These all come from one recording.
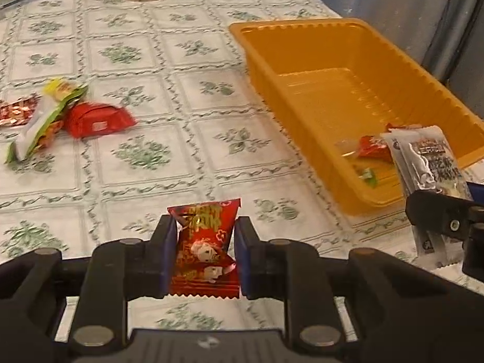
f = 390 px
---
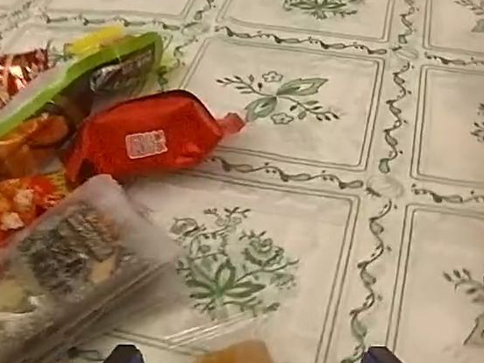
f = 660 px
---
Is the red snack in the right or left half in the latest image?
Left
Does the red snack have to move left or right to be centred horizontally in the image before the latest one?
Right
